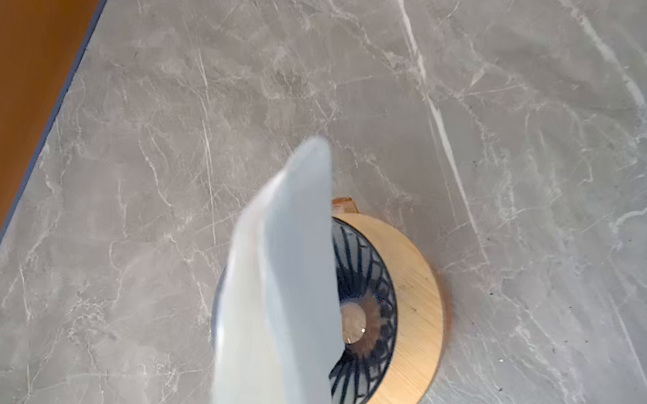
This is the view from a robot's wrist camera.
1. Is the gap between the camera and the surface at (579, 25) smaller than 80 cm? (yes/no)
yes
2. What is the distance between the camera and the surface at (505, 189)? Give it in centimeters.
33.7
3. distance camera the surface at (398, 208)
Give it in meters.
0.364
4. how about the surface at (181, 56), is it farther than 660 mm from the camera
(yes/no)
no
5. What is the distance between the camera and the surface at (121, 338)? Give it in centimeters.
43.7
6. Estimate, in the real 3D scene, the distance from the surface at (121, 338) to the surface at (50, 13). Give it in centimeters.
35.9
